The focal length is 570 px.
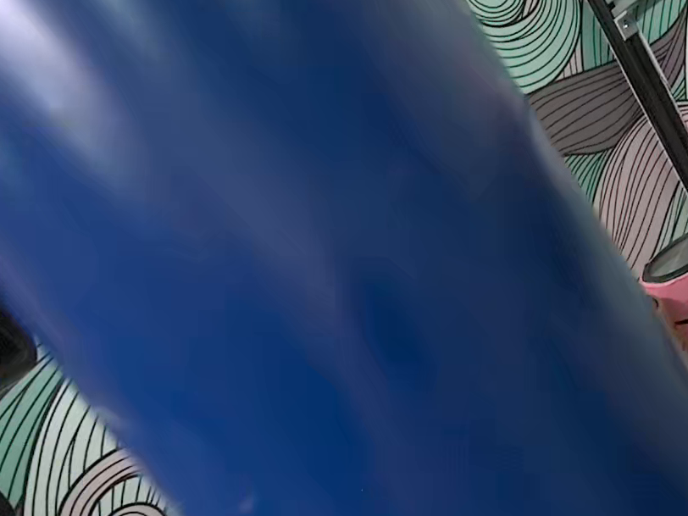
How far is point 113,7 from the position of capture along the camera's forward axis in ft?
0.224

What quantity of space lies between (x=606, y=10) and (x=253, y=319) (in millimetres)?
853

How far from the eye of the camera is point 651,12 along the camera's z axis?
2.362 feet

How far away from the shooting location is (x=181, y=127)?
0.217ft

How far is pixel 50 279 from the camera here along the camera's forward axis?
75mm

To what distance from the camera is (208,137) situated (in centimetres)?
6.6

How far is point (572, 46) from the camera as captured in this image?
0.774 metres

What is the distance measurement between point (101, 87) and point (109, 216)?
0.012 m

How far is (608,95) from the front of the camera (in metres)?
0.780

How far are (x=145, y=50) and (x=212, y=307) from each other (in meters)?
0.024

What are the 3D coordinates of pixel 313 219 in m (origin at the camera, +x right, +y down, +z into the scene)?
(-0.002, -0.003, 0.063)

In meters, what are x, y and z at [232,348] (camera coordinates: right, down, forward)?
(-0.010, 0.009, 0.065)

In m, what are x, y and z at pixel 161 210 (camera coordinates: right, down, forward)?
(-0.017, -0.004, 0.067)

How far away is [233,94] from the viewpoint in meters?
0.065

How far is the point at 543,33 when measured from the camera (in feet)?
2.528
